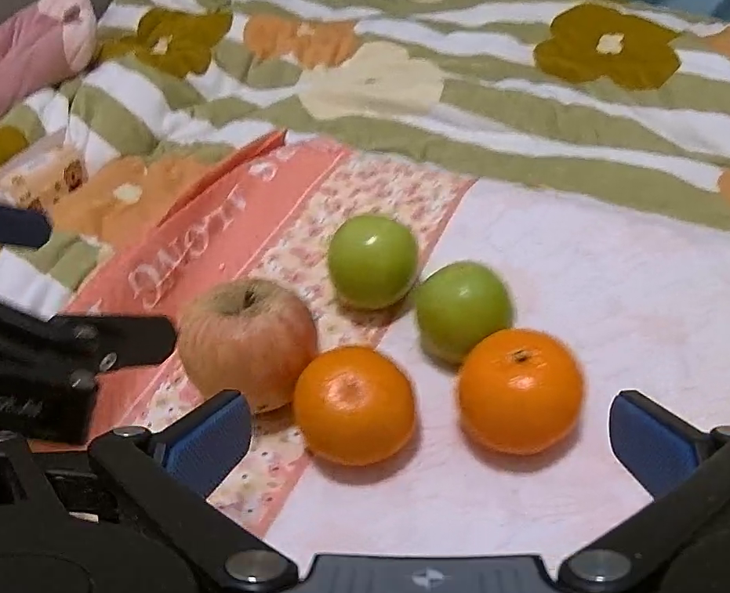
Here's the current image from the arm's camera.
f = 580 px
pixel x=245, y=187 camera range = 44.0 centimetres
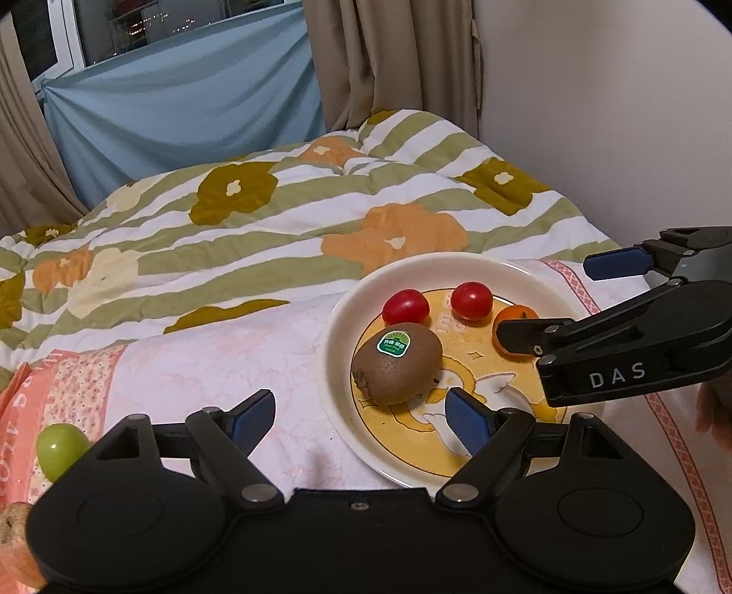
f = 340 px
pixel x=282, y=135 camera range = 124.8 centimetres
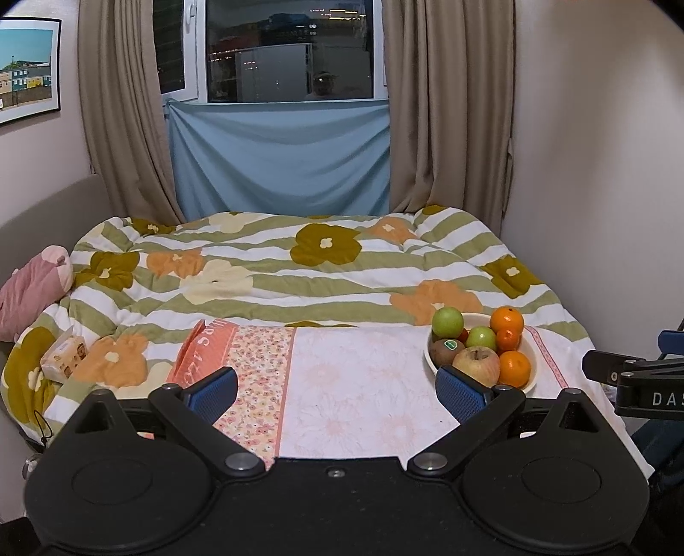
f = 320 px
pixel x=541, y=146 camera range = 107.6 centimetres
